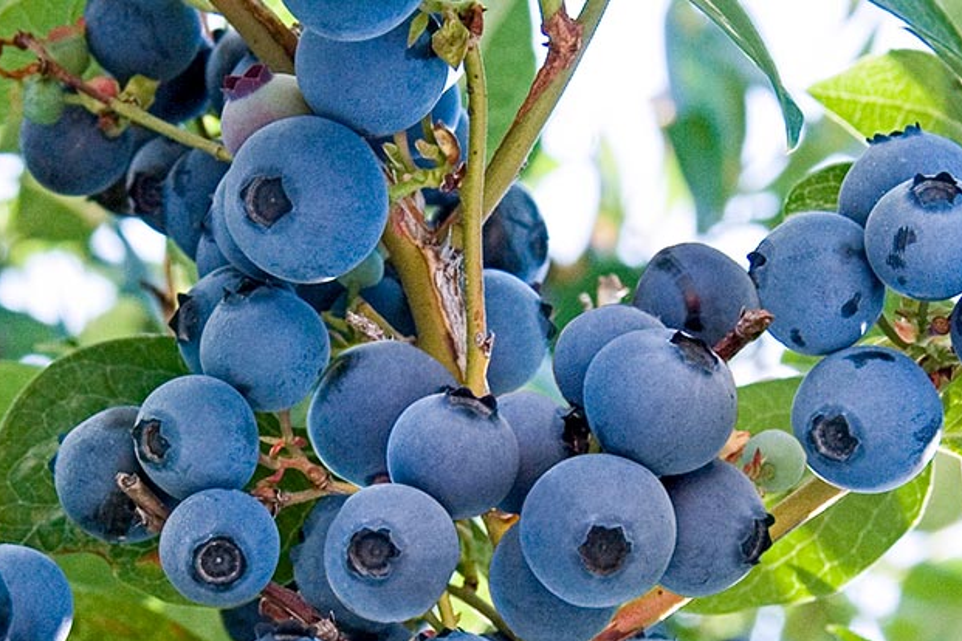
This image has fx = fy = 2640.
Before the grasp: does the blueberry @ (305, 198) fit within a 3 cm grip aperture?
yes
